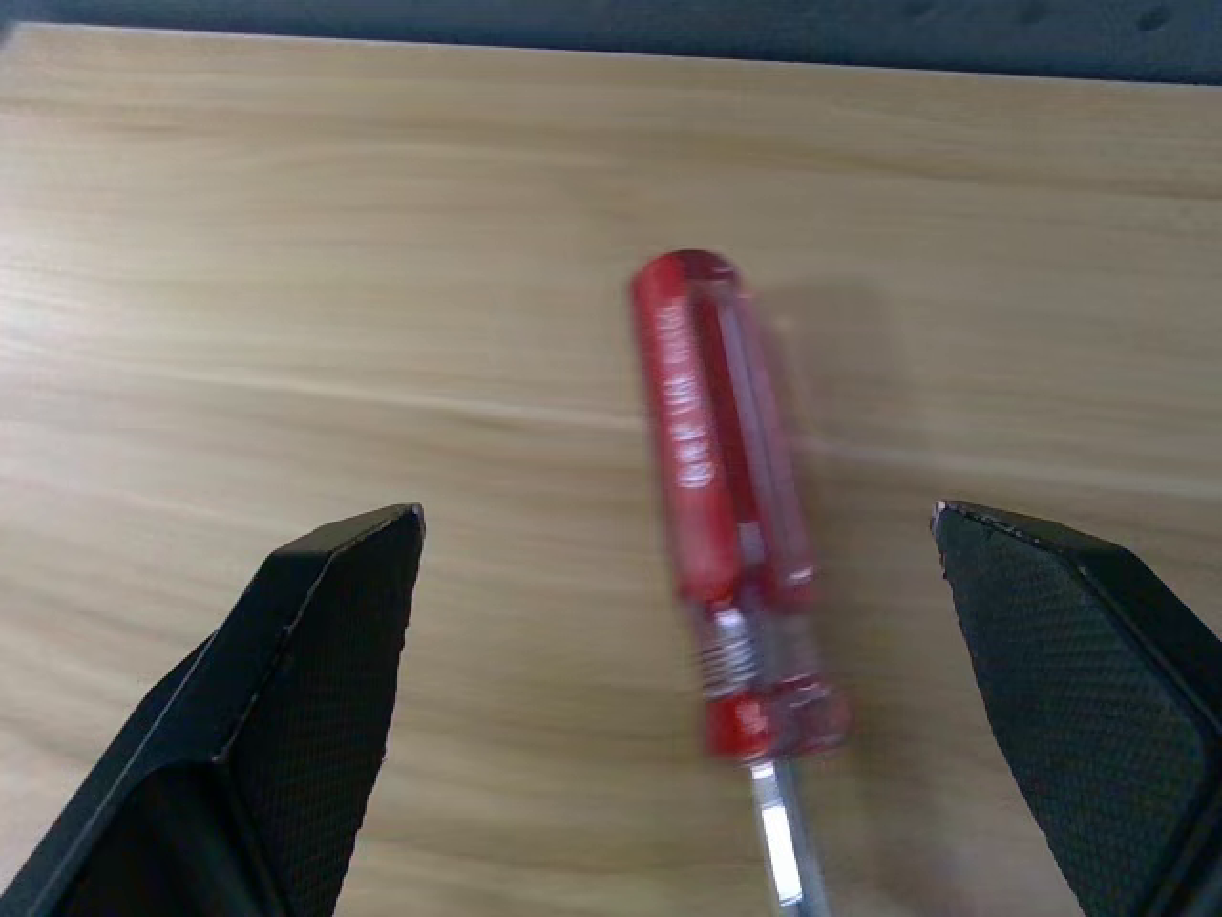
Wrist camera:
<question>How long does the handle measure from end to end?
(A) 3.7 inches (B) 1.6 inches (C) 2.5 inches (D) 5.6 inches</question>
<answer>A</answer>
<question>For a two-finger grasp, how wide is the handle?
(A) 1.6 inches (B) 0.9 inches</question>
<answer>B</answer>
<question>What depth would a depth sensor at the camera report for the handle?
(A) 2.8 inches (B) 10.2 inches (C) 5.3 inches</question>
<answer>C</answer>
